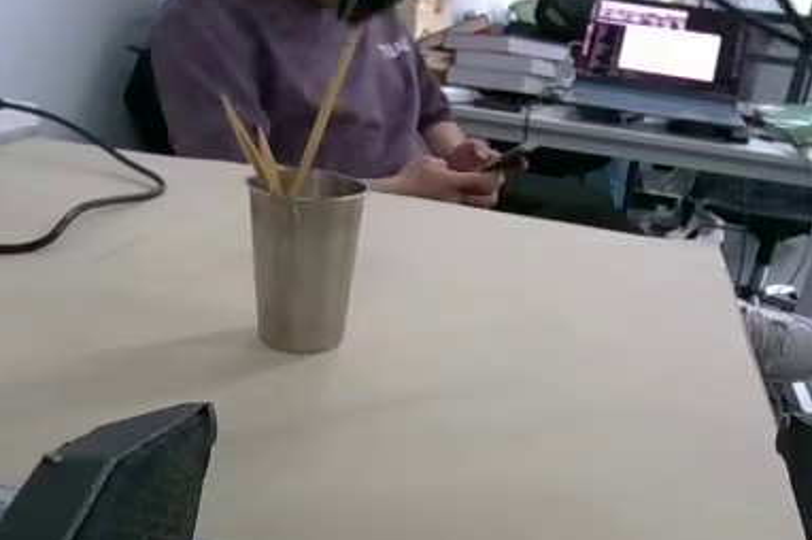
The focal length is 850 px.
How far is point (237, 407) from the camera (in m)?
0.387
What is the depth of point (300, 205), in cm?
40.8
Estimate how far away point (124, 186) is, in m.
0.706
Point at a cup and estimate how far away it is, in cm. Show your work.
Pixel: (305, 239)
Endpoints: (255, 265), (353, 260)
Size in pixels = sqrt((353 - 255)^2 + (265 - 260)^2) = 98 px
Actual size ≈ 5.0 cm
Distance = focal length * actual size / size in pixels = 850 * 5.0 / 98 = 43.4 cm
